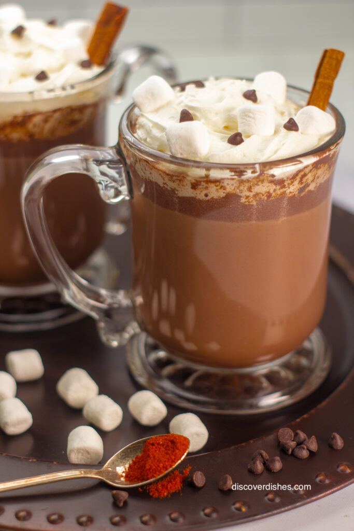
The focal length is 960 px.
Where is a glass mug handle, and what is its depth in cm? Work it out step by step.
Position in the image: (46, 250)
Opposite edges: (61, 147), (105, 343)
Apparent size = sqrt((105 - 61)^2 + (343 - 147)^2) = 201 px
Actual size ≈ 7.7 cm
Distance from the camera = focal length * actual size / apparent size = 960 * 7.7 / 201 = 36.8 cm
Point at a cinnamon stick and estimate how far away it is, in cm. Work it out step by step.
Position in the image: (325, 78)
Opposite edges: (315, 106), (335, 49)
Apparent size = sqrt((335 - 315)^2 + (106 - 49)^2) = 60 px
Actual size ≈ 2.2 cm
Distance from the camera = focal length * actual size / apparent size = 960 * 2.2 / 60 = 35.2 cm
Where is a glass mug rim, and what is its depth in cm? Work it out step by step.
Position in the image: (229, 165)
Opposite edges: (117, 146), (342, 138)
Apparent size = sqrt((342 - 117)^2 + (146 - 138)^2) = 225 px
Actual size ≈ 7.7 cm
Distance from the camera = focal length * actual size / apparent size = 960 * 7.7 / 225 = 32.9 cm
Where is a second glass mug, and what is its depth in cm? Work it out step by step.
Position in the image: (207, 260)
Opposite edges: (35, 164), (327, 350)
Apparent size = sqrt((327 - 35)^2 + (350 - 164)^2) = 346 px
Actual size ≈ 12.7 cm
Distance from the camera = focal length * actual size / apparent size = 960 * 12.7 / 346 = 35.2 cm
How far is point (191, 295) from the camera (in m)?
0.352
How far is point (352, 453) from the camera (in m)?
0.334
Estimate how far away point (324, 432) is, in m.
0.344
